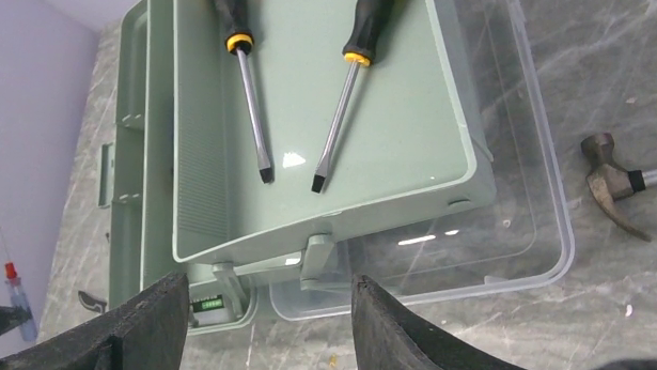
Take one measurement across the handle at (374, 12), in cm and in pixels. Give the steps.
True size ≈ 1.9 cm
Endpoints: (355, 5), (388, 18)
Size in pixels = √((388 - 355)² + (18 - 5)²) = 35 px
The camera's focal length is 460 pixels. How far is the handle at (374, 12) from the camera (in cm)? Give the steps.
Depth = focal length · true size / size in pixels = 460 · 1.9 / 35 = 25.0 cm
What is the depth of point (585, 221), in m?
0.34
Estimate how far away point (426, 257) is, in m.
0.41
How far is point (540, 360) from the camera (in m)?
0.34
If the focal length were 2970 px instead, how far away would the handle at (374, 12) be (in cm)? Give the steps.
Depth = focal length · true size / size in pixels = 2970 · 1.9 / 35 = 161.2 cm
